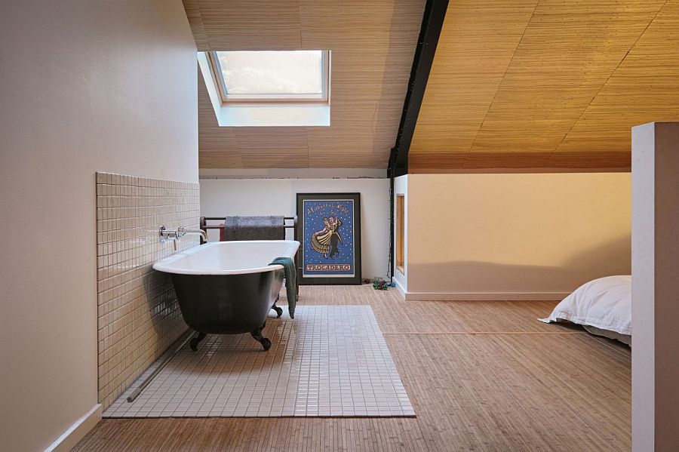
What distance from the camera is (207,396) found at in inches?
124

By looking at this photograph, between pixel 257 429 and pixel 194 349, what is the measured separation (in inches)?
54.2

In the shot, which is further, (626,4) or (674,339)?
(626,4)

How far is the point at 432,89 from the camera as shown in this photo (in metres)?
5.43

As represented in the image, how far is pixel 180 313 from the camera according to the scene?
4.44m

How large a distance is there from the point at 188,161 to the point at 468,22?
2.39 m

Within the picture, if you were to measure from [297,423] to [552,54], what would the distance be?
3.75 meters

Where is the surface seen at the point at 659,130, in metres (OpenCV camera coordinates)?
(1.01, -0.30, 1.93)

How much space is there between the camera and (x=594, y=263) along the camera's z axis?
598 cm

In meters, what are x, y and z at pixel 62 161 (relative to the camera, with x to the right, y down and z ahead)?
(-1.12, -0.26, 2.47)

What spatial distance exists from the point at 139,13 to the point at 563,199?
4.25 meters

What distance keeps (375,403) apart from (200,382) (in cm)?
100

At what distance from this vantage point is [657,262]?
1.95 metres

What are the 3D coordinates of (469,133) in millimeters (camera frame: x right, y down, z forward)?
(1310, -934, 6156)

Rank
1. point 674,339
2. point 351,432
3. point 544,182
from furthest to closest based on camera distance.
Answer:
1. point 544,182
2. point 351,432
3. point 674,339

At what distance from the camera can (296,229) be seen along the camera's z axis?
621 cm

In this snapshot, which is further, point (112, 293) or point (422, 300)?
point (422, 300)

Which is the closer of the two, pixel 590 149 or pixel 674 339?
pixel 674 339

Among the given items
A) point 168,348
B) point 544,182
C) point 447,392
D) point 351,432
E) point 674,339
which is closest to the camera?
point 674,339

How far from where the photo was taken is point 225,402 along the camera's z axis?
3.05 metres

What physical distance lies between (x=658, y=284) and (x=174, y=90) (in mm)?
3385

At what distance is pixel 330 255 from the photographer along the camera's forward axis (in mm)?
6984

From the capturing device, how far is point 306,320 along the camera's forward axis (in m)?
4.98
